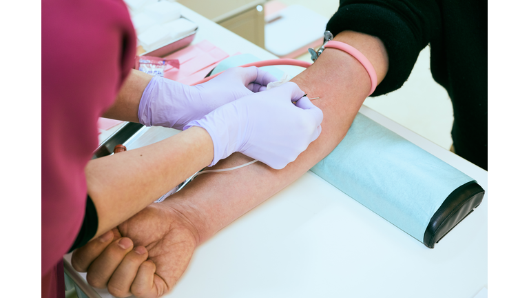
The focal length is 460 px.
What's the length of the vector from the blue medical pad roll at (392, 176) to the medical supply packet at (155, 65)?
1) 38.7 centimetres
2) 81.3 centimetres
1

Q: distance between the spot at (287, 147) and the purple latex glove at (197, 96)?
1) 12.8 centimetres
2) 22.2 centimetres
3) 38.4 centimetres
1

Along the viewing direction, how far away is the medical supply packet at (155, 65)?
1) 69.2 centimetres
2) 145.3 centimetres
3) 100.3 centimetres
1

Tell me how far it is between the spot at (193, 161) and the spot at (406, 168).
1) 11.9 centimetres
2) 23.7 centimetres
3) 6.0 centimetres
2

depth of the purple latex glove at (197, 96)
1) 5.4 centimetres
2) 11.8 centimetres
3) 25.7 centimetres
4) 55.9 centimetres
4

